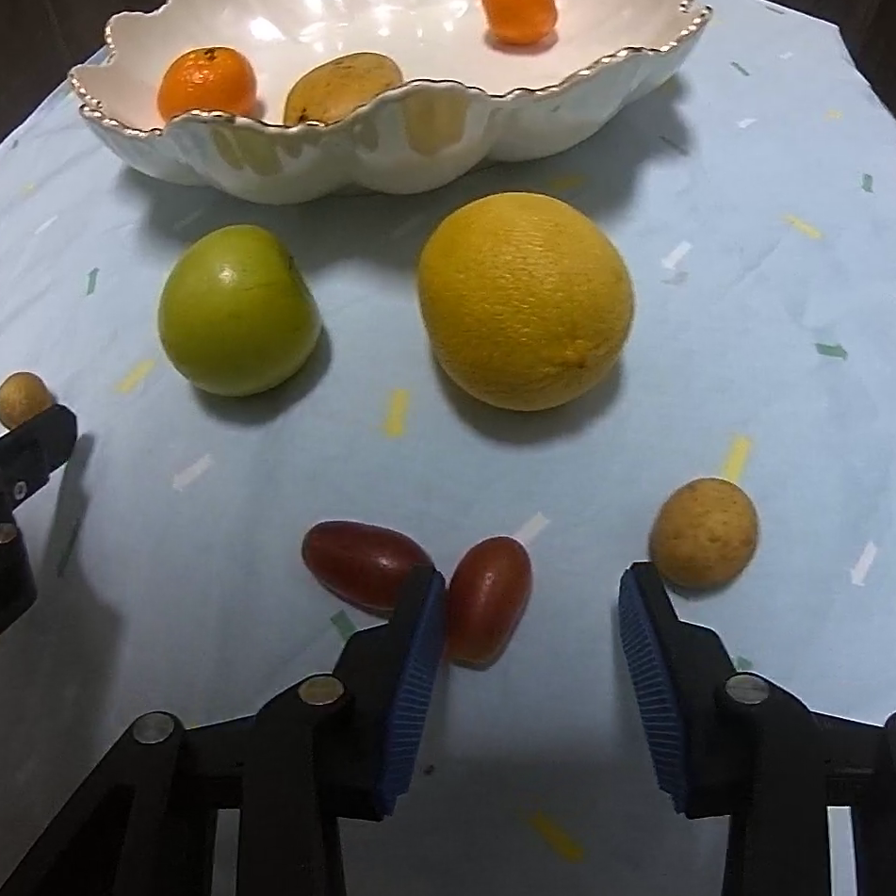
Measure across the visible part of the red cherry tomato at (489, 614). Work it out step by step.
Real size ≈ 3.1 cm
Edges: (486, 668), (494, 537)
Size in pixels = √((494 − 486)² + (668 − 537)²) = 131 px
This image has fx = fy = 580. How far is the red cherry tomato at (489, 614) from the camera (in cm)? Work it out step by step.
Depth = focal length × real size ÷ size in pixels = 580 × 3.1 ÷ 131 = 13.7 cm
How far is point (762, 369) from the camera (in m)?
0.173
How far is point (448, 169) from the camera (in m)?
0.168
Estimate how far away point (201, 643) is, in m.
0.125
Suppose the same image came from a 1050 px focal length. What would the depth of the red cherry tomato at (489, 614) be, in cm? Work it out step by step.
Depth = focal length × real size ÷ size in pixels = 1050 × 3.1 ÷ 131 = 24.8 cm
